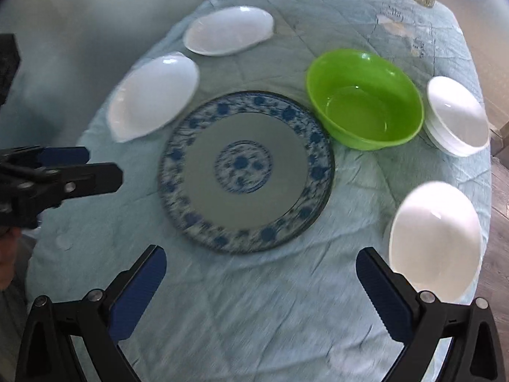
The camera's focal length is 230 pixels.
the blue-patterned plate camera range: 23.2 cm
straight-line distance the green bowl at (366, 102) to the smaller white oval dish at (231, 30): 25.1 cm
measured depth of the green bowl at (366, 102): 23.9 cm
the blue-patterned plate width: 18.7 cm
